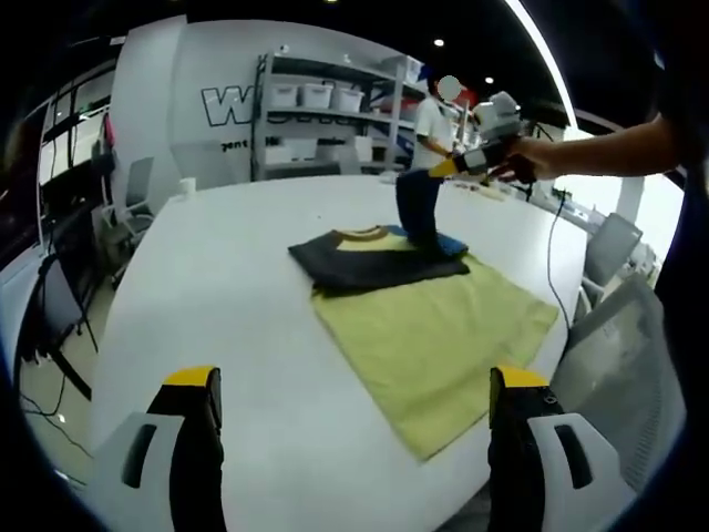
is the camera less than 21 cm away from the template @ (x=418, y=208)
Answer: no
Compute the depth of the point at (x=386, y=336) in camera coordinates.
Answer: ~26.4 cm
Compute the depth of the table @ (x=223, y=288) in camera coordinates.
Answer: ~30.6 cm
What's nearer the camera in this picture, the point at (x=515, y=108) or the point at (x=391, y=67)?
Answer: the point at (x=515, y=108)
